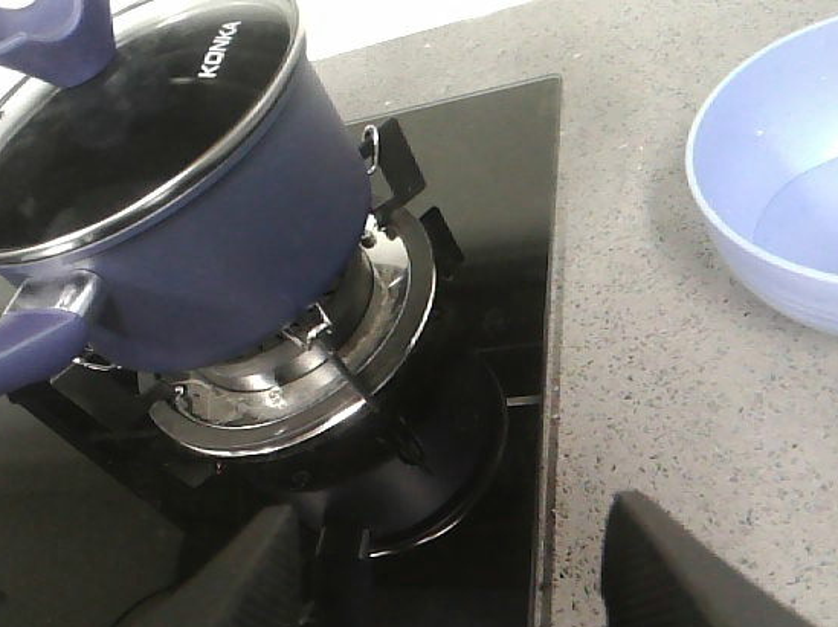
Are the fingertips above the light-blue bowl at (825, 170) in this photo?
no
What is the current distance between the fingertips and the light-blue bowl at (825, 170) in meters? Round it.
0.30 m
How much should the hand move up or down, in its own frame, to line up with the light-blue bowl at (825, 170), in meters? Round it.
0.03 m up
